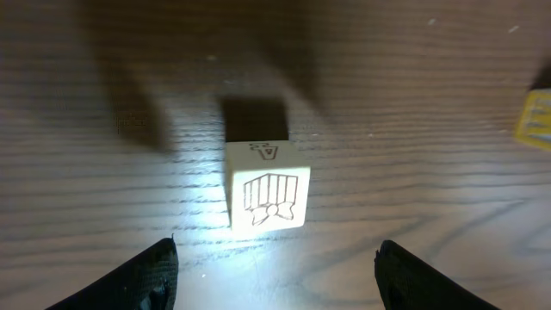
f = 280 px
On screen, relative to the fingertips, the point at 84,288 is lower.
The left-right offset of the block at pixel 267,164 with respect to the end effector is 0.3 centimeters to the left.
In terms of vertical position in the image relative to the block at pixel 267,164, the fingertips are further down.
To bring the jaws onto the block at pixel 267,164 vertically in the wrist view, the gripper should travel 2.3 centimeters up.
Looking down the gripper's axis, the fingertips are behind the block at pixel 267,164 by 2.2 centimeters.
